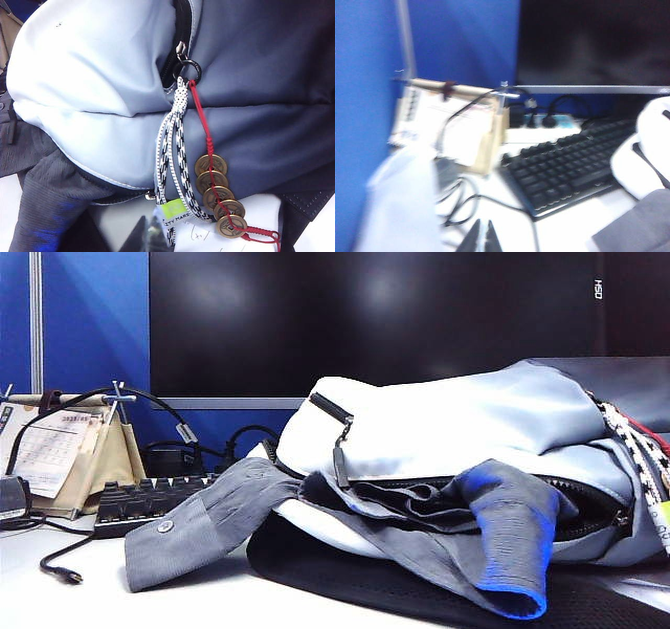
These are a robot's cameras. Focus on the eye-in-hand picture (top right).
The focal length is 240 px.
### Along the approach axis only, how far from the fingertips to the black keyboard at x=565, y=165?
I'd say 27.3 centimetres.

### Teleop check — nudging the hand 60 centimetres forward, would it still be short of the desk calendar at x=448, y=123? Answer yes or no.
no

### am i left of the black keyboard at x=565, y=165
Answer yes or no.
yes

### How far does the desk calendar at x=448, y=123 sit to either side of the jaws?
It's 10.3 centimetres to the left.

